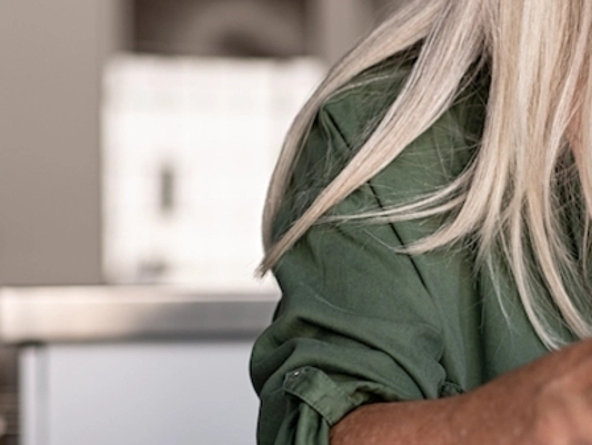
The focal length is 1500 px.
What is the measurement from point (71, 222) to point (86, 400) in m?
4.77

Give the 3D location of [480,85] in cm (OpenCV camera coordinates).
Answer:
(15, -11, 123)

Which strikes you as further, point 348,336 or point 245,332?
point 245,332

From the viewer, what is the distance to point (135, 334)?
1.73 m

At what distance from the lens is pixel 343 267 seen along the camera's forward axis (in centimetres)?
108

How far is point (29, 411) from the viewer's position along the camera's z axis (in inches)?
69.0

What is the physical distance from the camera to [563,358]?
30.1 inches

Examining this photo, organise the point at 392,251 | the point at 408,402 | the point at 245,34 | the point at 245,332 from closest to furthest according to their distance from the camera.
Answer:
the point at 408,402 → the point at 392,251 → the point at 245,332 → the point at 245,34

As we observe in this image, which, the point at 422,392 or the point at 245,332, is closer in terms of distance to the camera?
the point at 422,392

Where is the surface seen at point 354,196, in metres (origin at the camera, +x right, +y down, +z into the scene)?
(0.04, -0.02, 1.12)

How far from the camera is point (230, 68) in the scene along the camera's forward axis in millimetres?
6432

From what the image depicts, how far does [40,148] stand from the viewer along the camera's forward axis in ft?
21.3

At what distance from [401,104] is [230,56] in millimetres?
5296

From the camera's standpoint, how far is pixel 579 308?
1.18 meters

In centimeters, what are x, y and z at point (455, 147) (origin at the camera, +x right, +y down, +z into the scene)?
(13, -6, 119)

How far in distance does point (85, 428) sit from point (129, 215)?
15.6ft

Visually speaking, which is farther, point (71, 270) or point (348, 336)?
point (71, 270)

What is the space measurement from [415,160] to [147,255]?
5.36 meters

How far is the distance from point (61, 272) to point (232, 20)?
1.29 meters

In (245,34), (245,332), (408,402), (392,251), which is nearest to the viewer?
(408,402)

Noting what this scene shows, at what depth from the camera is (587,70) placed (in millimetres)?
1132

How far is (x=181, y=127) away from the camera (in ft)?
21.1

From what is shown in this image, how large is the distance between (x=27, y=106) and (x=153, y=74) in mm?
548
